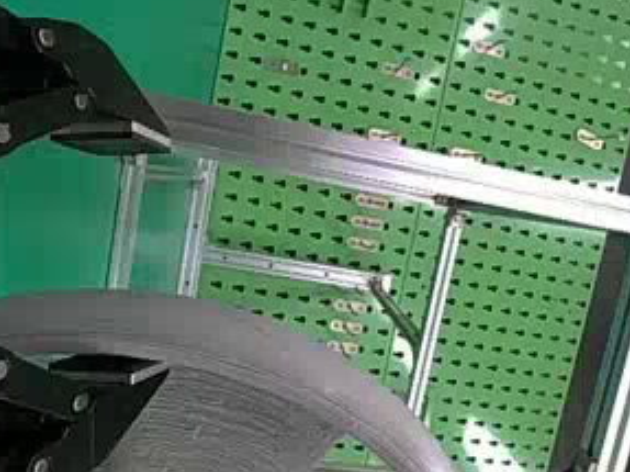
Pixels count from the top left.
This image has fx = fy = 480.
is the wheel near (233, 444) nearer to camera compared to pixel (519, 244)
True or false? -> True
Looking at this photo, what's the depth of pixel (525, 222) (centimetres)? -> About 111.1 centimetres
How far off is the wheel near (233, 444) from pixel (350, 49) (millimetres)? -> About 1008 millimetres
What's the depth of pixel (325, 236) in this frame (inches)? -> About 43.0 inches
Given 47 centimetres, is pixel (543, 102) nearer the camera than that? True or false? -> False
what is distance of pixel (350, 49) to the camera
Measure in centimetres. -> About 105.5 centimetres
